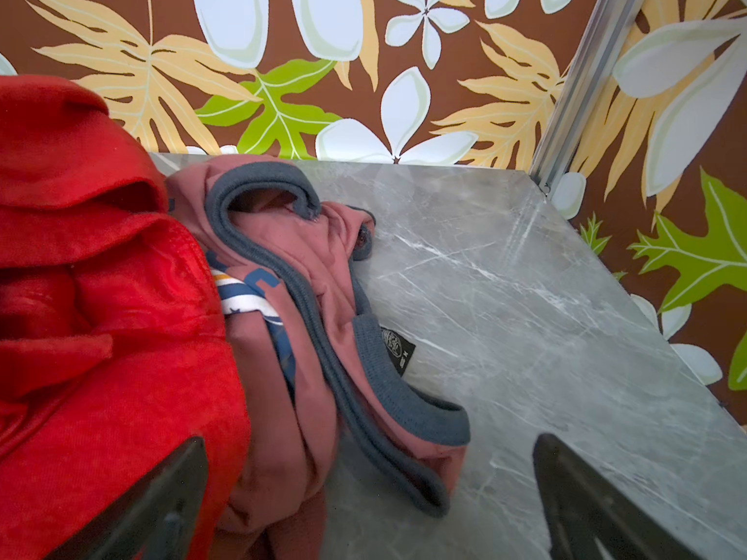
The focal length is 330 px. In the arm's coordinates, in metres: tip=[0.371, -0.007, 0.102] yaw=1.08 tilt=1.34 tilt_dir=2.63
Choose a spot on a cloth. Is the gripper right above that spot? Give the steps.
Cloth: at (68, 366)
Going straight down, the gripper lands at: (351, 544)
Offset right in the picture ≈ -0.091 m
Offset up in the picture ≈ 0.020 m
Picture right, in the arm's axes = (cos(yaw), sin(yaw)) = (cos(1.08), sin(1.08)) = (0.471, 0.882)
Picture up, in the arm's axes = (-sin(yaw), cos(yaw)) = (-0.882, 0.471)
Move = offset right × picture right + offset up × picture up = -0.091 × (0.471, 0.882) + 0.020 × (-0.882, 0.471) = (-0.061, -0.071) m
Target = tip + move = (0.371, -0.007) + (-0.061, -0.071) = (0.310, -0.078) m
Distance to move = √((-0.061)² + (-0.071)²) = 0.094 m
Lined up (within 0.02 m)? 0.094 ≥ 0.02, so no
